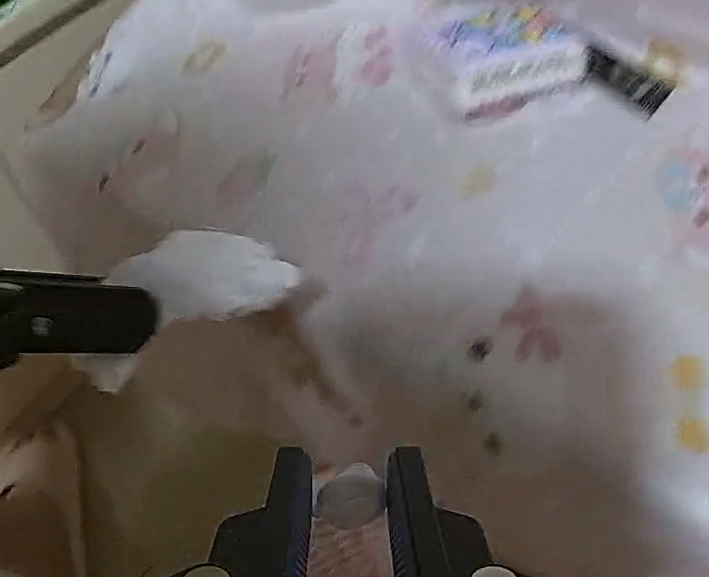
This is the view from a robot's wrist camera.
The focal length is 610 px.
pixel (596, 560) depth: 0.165 m
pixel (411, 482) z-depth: 0.105 m
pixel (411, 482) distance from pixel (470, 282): 0.108 m
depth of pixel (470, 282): 0.202 m
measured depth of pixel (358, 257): 0.217 m
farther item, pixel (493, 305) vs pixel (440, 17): Pixel (440, 17)
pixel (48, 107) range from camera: 0.336 m
